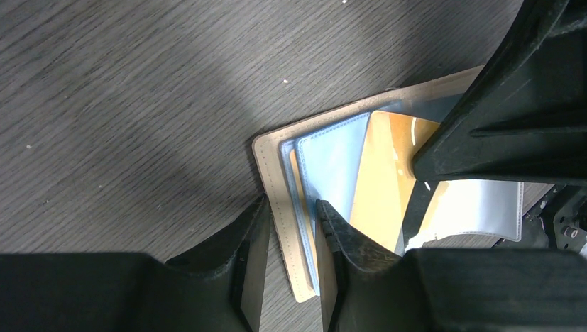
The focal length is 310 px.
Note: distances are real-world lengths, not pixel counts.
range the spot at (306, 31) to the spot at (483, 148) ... 3.8 inches
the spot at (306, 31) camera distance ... 5.3 inches
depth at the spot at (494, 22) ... 7.0 inches
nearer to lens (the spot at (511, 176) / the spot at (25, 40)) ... the spot at (25, 40)
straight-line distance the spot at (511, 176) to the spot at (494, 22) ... 3.9 inches
